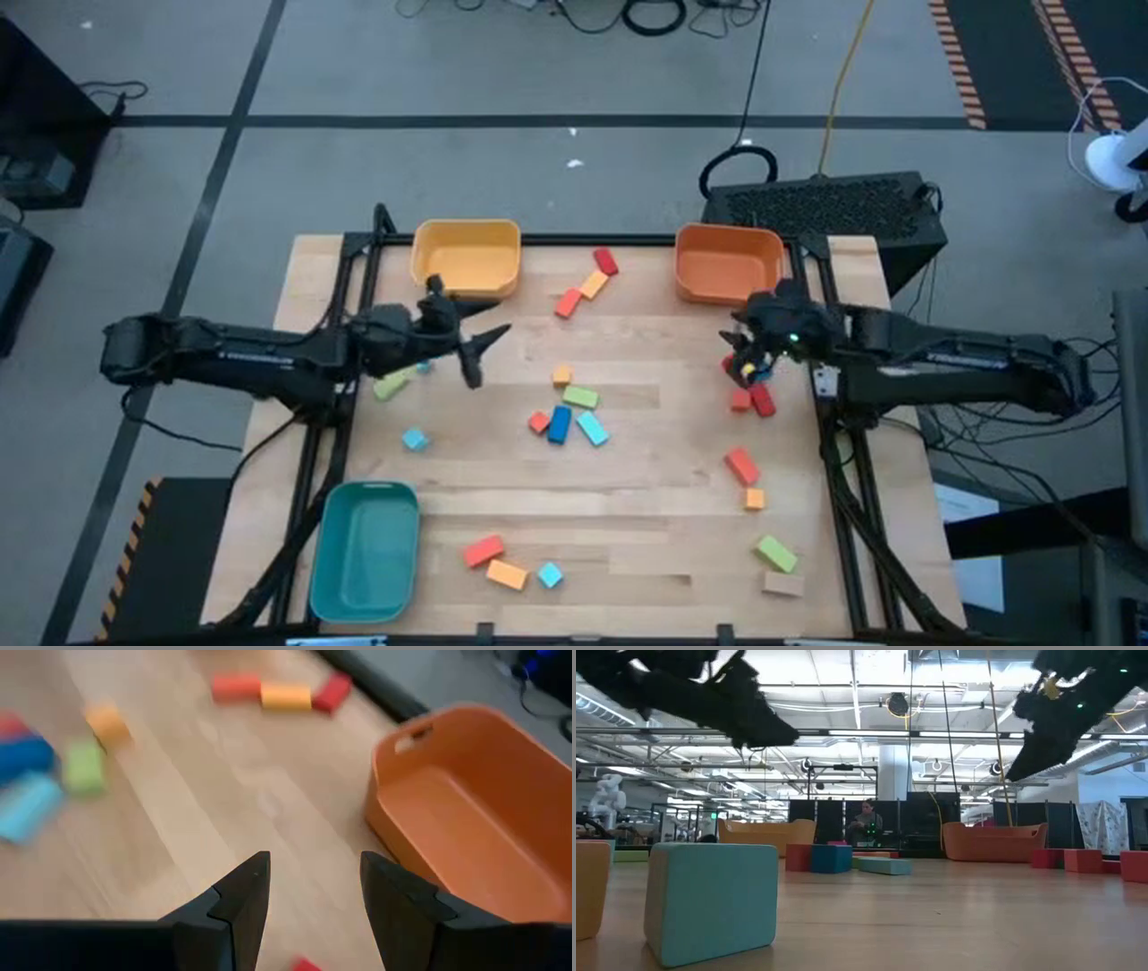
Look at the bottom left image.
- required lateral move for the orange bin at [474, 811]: right
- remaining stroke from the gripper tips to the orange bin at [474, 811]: 18.2 centimeters
